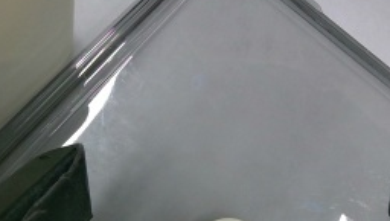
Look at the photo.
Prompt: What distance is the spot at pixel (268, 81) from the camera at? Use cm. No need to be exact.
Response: 18 centimetres

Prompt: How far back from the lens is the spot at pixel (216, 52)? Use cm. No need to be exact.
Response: 17 centimetres

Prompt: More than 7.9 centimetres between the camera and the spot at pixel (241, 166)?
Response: Yes

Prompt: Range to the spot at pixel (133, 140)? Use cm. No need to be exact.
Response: 14 centimetres

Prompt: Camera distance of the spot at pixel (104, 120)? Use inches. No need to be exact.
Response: 6 inches

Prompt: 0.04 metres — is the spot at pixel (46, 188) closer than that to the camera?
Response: No

